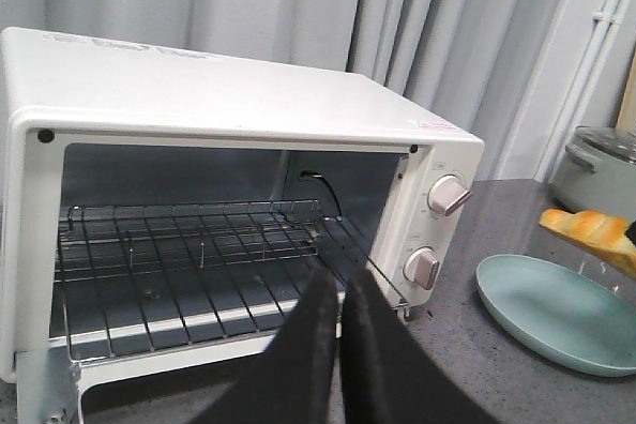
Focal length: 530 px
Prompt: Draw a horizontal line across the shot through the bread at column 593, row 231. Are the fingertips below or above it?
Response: below

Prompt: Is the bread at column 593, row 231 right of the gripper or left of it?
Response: right

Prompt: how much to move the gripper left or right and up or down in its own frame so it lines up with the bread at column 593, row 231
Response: right: 0.233 meters, then down: 0.161 meters

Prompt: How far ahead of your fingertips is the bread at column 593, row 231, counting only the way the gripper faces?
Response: 0.330 meters

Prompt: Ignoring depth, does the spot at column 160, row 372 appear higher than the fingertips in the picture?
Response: no

